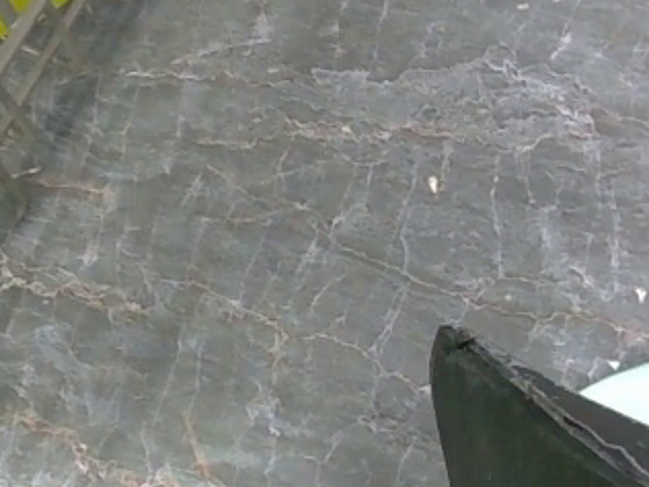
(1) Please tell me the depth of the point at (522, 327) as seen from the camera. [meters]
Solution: Close to 0.29 meters.
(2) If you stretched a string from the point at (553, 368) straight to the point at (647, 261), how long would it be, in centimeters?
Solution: Roughly 5 centimeters.
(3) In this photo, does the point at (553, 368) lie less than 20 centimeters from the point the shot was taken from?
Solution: Nope.
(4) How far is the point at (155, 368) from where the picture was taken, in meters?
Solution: The point at (155, 368) sits about 0.29 meters away.
